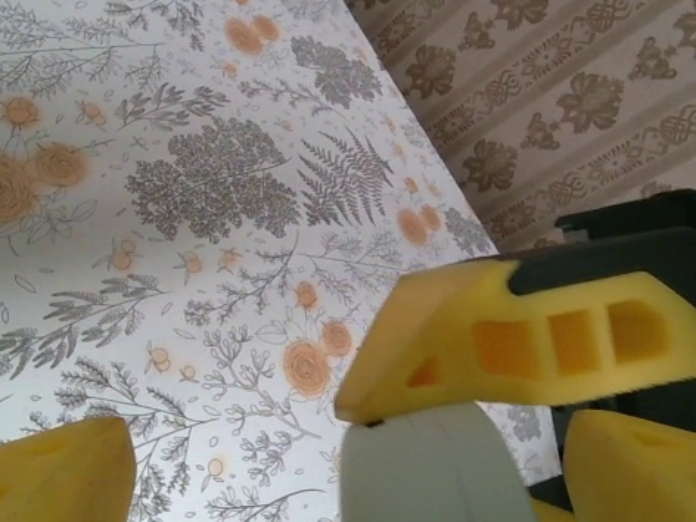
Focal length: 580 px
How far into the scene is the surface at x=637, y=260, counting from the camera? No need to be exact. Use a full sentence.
Looking through the camera, the surface at x=637, y=260 is about 10 centimeters away.

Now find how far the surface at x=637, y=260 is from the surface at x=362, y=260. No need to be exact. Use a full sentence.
The segment joining the surface at x=362, y=260 and the surface at x=637, y=260 has a length of 39 centimeters.

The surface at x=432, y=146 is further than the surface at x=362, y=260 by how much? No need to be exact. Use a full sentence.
Relative to the surface at x=362, y=260, the surface at x=432, y=146 is further back by 18 centimeters.

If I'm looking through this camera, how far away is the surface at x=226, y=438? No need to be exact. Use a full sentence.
By my estimate, the surface at x=226, y=438 is 33 centimeters from the camera.

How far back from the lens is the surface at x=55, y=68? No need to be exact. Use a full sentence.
In this image, the depth of the surface at x=55, y=68 is roughly 36 centimeters.

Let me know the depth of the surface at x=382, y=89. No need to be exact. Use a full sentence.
The surface at x=382, y=89 sits 65 centimeters from the camera.

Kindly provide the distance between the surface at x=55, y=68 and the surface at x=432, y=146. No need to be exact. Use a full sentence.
The straight-line distance between the surface at x=55, y=68 and the surface at x=432, y=146 is 42 centimeters.

